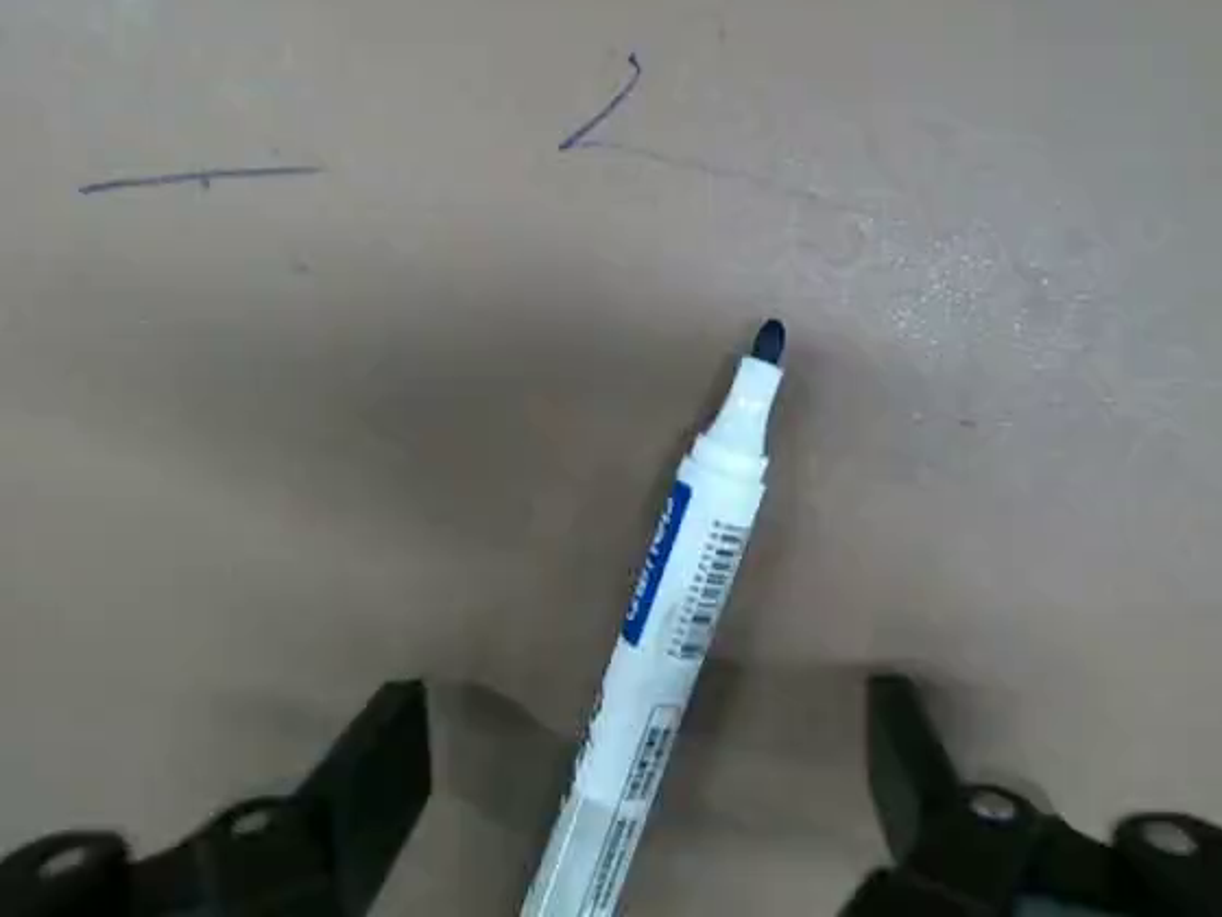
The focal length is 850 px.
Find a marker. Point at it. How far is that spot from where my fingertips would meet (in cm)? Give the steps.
Where the fingertips would meet: pixel (654, 693), depth ≈ 15.6 cm
Marker: pixel (677, 601), depth ≈ 14.1 cm
Ahead = object depth - fingertip depth = 14.1 - 15.6 = -1.5 cm
Right of the fingertips ≈ 0.5 cm
Down from the fingertips ≈ -2.0 cm
Straight-line distance = sqrt(ahead^2 + right^2 + down^2) = sqrt((-1.5)^2 + 0.5^2 + (-2.0)^2) = 2.5 cm
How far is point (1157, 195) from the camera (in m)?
0.141
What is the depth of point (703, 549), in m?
0.141
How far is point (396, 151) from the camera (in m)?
0.150
